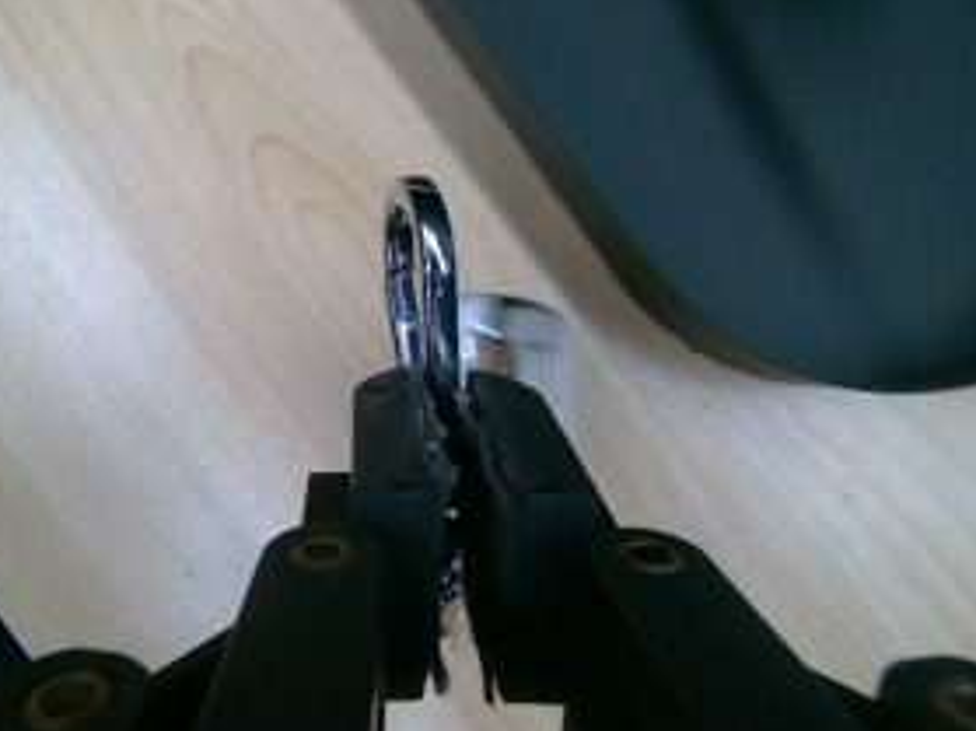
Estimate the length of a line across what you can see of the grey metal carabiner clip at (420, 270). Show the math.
Actual size ≈ 2.9 cm
Edges: (417, 176), (424, 379)
Size in pixels = √((424 − 417)² + (379 − 176)²) = 203 px
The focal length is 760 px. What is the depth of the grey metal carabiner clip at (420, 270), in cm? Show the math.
Distance = focal length × actual size ÷ size in pixels = 760 × 2.9 ÷ 203 = 10.9 cm
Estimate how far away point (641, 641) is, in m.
0.062
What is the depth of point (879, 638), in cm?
20.9
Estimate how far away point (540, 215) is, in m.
0.204
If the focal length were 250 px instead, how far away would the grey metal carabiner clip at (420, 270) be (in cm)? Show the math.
Distance = focal length × actual size ÷ size in pixels = 250 × 2.9 ÷ 203 = 3.6 cm
